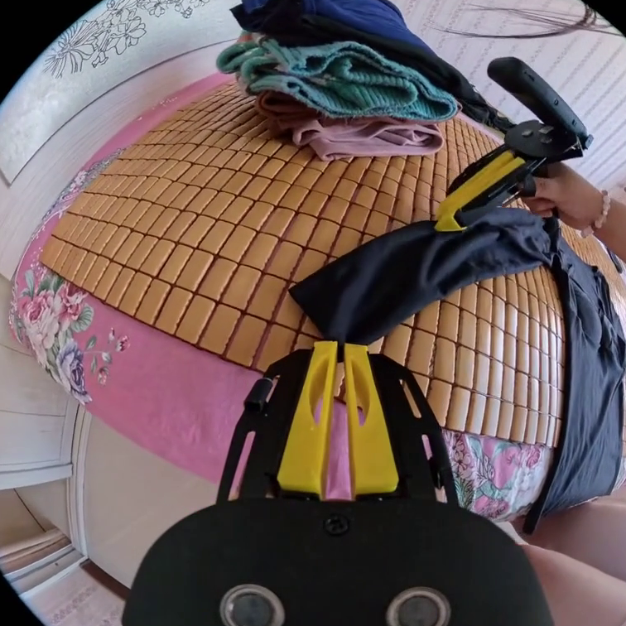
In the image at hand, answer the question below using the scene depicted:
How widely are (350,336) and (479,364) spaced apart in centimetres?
18.6

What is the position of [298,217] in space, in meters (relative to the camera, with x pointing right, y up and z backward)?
(-0.023, 0.135, -0.320)

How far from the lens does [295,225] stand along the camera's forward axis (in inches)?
12.35

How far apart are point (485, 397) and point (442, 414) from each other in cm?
8.0

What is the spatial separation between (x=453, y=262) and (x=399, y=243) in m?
0.086

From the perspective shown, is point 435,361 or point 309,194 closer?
point 435,361

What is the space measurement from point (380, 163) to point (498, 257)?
28.6 centimetres

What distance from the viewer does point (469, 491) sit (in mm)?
202

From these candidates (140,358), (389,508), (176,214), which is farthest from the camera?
(176,214)

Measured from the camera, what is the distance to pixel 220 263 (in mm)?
281

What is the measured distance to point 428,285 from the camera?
27.5 cm

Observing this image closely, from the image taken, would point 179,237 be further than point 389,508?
Yes

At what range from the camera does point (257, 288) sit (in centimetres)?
27.4

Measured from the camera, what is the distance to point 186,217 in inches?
12.01

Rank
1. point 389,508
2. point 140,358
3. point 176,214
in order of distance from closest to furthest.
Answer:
point 389,508 < point 140,358 < point 176,214

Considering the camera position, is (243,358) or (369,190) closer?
(243,358)

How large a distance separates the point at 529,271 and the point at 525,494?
0.432 meters

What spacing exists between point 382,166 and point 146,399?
1.738ft

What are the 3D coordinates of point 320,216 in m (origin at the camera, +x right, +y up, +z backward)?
(0.007, 0.139, -0.324)

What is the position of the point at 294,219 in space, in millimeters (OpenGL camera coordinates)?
(-28, 132, -319)

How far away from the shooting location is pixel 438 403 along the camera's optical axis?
0.769 feet

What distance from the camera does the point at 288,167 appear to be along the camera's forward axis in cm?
36.3

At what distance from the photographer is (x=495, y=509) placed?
19.4 cm
